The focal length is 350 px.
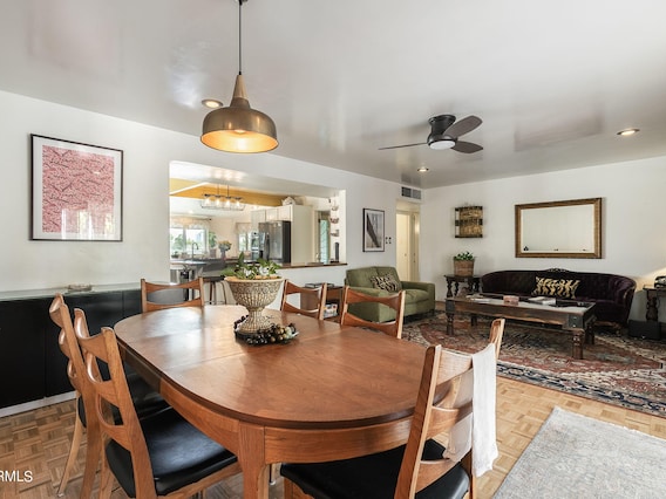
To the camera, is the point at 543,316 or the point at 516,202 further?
the point at 516,202

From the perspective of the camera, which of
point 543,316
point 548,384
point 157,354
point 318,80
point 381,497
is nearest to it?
point 381,497

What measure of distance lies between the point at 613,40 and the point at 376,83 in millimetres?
1423

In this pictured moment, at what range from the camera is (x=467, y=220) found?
6683 millimetres

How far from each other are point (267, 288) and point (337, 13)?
1.46 m

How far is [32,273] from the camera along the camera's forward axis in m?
2.75

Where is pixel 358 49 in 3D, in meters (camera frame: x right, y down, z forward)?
(0.15, -1.23, 2.13)

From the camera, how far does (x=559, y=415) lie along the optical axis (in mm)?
2480

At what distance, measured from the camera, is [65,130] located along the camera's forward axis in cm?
289

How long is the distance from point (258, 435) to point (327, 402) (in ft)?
0.63

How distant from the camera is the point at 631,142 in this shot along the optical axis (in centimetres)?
417

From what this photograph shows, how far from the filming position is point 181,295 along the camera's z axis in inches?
132

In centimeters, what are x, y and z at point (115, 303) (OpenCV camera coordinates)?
(-180, 45, 280)

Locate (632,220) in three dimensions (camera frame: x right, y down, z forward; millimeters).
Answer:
(4324, -414, 5120)

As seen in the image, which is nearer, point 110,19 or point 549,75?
point 110,19

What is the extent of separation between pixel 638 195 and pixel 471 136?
10.2 ft

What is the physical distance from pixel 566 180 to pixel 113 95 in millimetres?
6260

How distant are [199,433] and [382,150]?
376 cm

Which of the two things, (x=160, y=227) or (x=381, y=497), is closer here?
(x=381, y=497)

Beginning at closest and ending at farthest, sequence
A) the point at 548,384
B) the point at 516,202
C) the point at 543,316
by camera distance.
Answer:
the point at 548,384 < the point at 543,316 < the point at 516,202

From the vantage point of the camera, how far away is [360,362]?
1248 millimetres

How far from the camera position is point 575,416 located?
2.46 metres

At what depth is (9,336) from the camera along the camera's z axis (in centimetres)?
235
